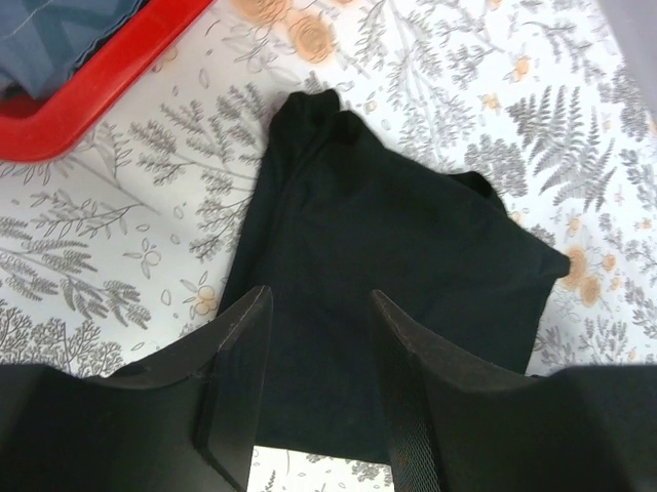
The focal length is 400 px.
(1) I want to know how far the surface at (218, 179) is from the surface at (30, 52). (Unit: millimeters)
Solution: 101 millimeters
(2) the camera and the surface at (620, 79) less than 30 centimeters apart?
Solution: no
